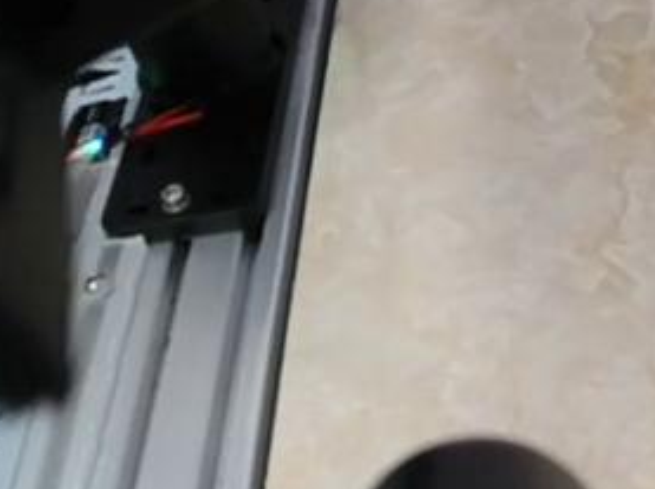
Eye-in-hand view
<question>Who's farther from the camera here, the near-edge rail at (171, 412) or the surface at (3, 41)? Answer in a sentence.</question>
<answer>Comparing the surface at (3, 41) and the near-edge rail at (171, 412), the more distant object is the near-edge rail at (171, 412).</answer>
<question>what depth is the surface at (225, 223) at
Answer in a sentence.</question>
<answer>Looking through the camera, the surface at (225, 223) is about 48 cm away.</answer>
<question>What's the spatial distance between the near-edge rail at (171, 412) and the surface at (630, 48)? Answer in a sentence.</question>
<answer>As the crow flies, the near-edge rail at (171, 412) to the surface at (630, 48) is 24 cm.</answer>
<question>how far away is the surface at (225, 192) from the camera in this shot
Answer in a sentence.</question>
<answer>Measured from the camera, the surface at (225, 192) is 48 cm away.</answer>
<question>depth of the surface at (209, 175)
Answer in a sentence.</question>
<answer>The surface at (209, 175) is at a depth of 49 cm.</answer>
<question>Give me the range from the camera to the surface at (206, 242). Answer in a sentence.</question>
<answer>The surface at (206, 242) is at a depth of 48 cm.</answer>
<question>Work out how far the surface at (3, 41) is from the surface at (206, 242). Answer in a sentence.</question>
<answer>Going straight from the surface at (3, 41) to the surface at (206, 242) covers 35 cm.</answer>
